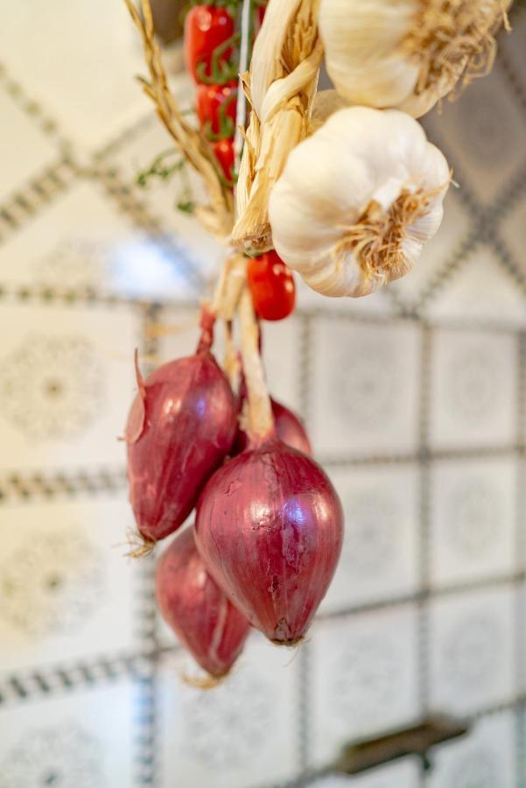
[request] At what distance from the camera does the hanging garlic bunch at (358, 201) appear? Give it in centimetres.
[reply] Looks like 25.8 cm.
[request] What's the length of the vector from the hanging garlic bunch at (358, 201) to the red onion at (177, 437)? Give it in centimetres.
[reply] 12.4 cm
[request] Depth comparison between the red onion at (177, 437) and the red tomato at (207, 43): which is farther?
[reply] The red tomato, I'd say.
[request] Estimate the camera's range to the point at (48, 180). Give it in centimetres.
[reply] That's 57.6 cm.
